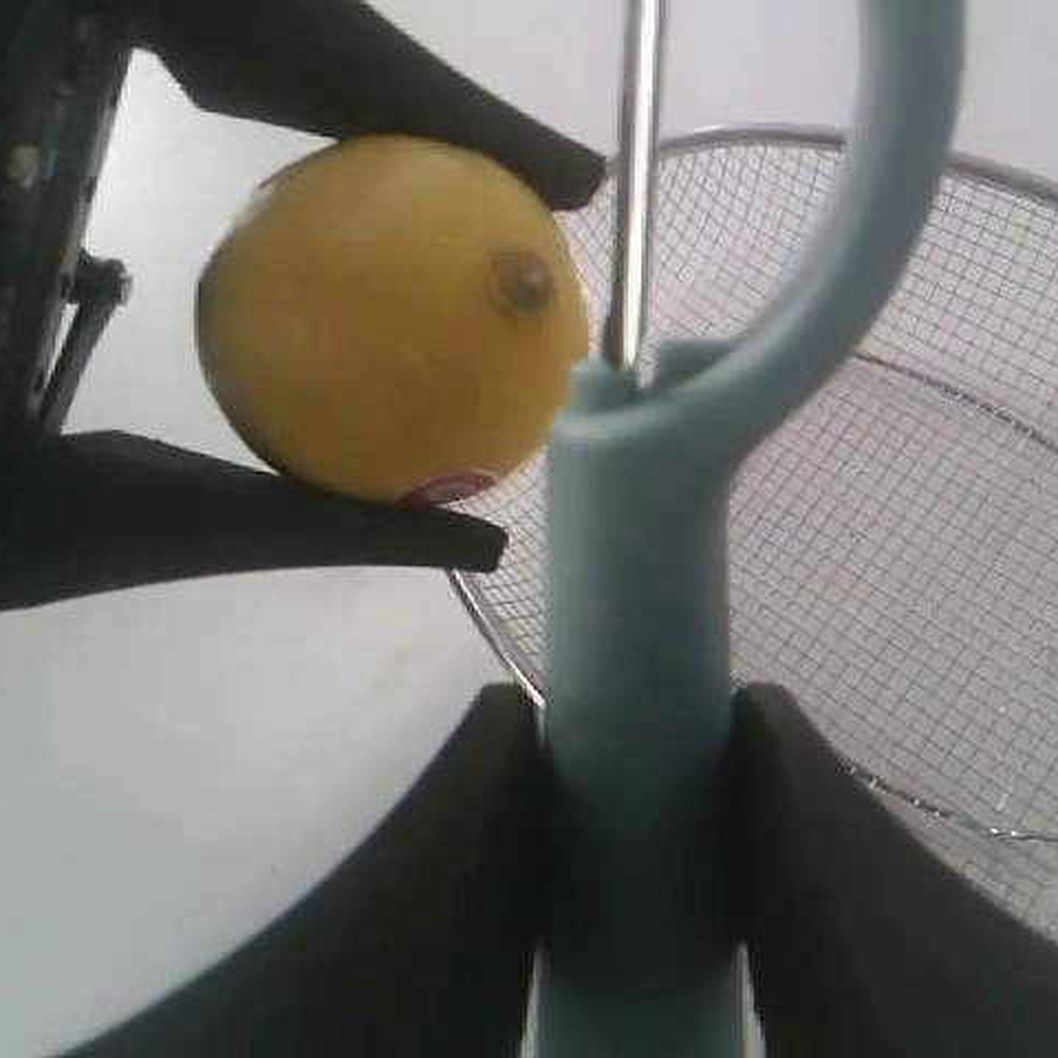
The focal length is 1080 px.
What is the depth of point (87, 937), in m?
0.364
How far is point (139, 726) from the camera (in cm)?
39.2
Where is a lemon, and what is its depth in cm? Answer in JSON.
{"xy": [395, 320], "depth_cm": 14.0}
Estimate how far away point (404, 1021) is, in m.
0.062
